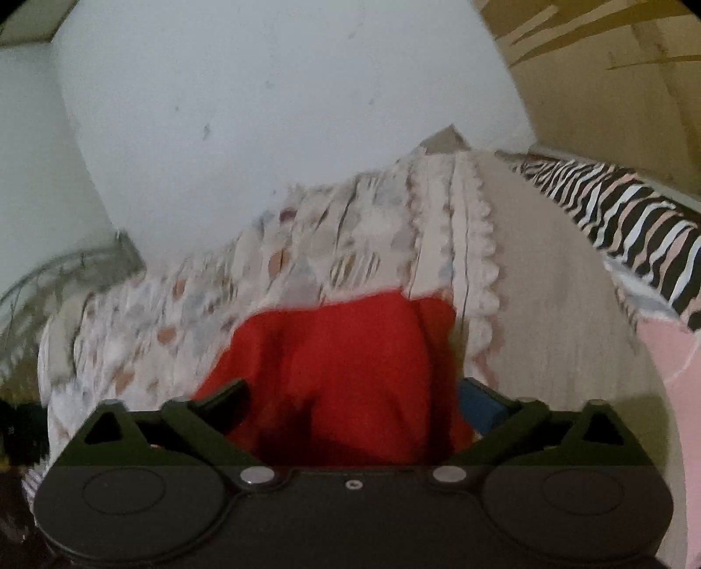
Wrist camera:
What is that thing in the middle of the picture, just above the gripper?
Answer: It looks like a bunched-up piece of red fabric.
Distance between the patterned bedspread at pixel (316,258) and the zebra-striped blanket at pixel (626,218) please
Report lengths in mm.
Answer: 474 millimetres
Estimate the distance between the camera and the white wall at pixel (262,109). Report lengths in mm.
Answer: 1277 millimetres
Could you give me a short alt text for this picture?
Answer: A robot gripper faces a crumpled cloth lying on a bed-like surface beside a wall.
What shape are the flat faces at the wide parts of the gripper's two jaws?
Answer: Each has a rounded, roughly circular outline.
